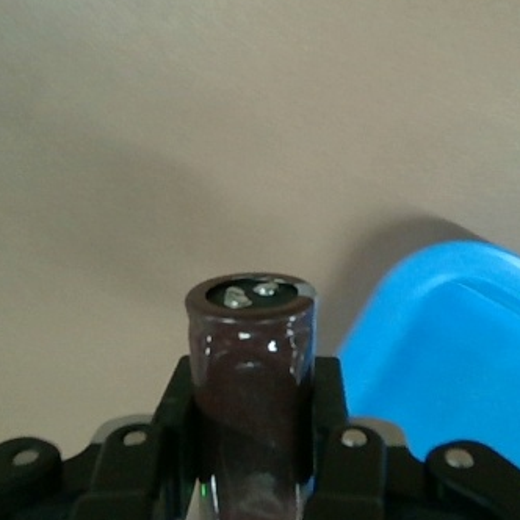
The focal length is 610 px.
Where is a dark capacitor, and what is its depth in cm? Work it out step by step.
Location: (254, 406)
Endpoints: (201, 412), (310, 412)
Span in pixels = 310 - 201 = 109 px
Physical span ≈ 2.4 cm
Distance = focal length × physical span / span in pixels = 610 × 2.4 / 109 = 13.4 cm
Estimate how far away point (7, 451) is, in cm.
11.0
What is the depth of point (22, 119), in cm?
26.4
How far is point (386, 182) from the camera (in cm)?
25.4
